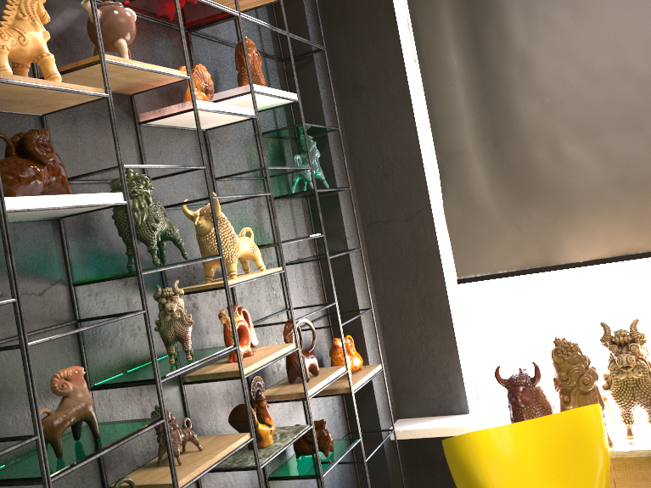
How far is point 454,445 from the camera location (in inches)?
116

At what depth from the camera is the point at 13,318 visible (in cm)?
219

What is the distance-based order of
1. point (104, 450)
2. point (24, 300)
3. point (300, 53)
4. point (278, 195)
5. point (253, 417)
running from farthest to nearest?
point (300, 53) → point (278, 195) → point (253, 417) → point (24, 300) → point (104, 450)

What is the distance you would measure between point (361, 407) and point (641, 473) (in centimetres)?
148

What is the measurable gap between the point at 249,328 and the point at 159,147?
2.70 ft

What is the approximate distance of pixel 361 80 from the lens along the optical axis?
4405 millimetres

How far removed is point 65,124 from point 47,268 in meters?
0.50

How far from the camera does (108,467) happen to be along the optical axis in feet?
8.08

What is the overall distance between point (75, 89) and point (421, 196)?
2526mm

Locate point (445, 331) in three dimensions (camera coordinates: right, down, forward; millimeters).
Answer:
(689, 501, 4355)

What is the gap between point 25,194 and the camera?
2.04 metres

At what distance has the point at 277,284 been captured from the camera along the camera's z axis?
3749 millimetres

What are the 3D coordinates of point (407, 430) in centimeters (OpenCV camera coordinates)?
(46, 105, 430)

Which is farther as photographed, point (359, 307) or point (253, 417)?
point (359, 307)

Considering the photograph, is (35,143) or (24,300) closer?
(35,143)

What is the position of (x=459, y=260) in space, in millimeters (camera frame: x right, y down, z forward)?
(764, 96, 4286)

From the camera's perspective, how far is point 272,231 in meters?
3.79

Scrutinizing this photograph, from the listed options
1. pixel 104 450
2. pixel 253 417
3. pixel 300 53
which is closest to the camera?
pixel 104 450

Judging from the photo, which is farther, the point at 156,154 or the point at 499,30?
the point at 499,30

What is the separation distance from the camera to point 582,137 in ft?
13.0

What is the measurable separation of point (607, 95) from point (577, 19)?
1.44 feet

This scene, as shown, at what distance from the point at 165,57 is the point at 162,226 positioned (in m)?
0.93

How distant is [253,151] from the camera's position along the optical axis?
373cm
